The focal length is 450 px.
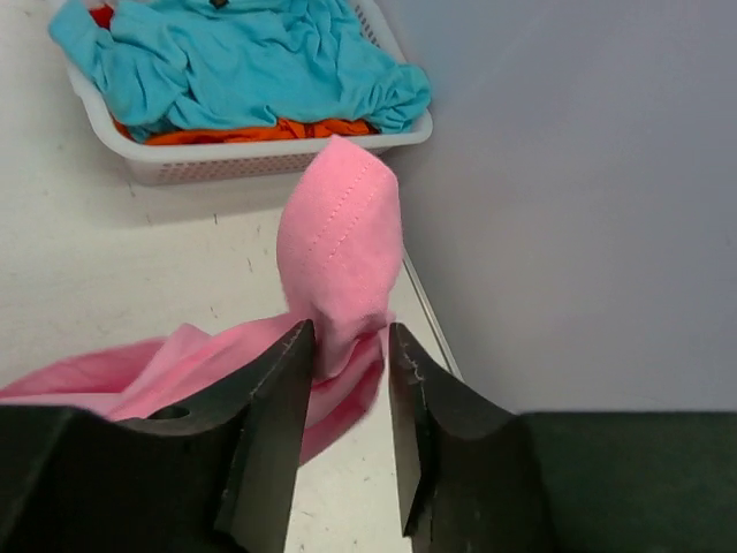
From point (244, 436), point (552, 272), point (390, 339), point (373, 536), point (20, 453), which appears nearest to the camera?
point (20, 453)

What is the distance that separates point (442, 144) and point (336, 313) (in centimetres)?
42.8

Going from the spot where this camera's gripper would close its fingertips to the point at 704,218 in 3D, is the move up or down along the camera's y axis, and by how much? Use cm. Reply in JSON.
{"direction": "up", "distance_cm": 6.7}

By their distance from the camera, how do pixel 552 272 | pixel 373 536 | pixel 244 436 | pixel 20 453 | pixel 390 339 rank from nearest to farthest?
pixel 20 453 < pixel 244 436 < pixel 390 339 < pixel 373 536 < pixel 552 272

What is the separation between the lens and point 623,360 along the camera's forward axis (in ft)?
1.359

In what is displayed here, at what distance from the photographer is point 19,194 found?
1.271 ft

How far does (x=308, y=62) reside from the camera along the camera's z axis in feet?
1.714

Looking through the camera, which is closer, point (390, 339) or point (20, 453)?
point (20, 453)

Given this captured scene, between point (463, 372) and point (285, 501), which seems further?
point (463, 372)

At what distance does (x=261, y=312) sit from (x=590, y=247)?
0.320m

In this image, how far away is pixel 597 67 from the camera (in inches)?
14.99

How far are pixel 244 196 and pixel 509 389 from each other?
37.3 centimetres

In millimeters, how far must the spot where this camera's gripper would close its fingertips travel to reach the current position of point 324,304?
13

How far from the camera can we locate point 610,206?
39.5cm

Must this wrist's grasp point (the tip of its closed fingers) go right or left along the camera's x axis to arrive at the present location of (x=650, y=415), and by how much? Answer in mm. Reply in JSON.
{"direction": "right", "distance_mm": 27}

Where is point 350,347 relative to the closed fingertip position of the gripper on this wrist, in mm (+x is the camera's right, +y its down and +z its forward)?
(0, 6, 11)

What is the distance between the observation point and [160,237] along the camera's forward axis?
1.412ft

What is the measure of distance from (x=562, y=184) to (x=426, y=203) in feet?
0.592

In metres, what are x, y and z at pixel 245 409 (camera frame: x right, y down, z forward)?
(-0.021, 0.021, 0.076)

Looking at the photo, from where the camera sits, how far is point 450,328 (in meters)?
0.578

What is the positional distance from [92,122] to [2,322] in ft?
0.560

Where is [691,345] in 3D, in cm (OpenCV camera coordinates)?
(26.5, 5.1, 36.6)

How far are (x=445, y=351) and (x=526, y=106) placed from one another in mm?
287

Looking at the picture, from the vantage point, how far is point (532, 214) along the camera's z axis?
45.7 centimetres

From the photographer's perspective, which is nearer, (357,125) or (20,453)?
(20,453)

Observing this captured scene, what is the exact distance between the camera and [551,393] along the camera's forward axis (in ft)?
1.583

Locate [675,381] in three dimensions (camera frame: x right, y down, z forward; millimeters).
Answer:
(263, 84, 383)
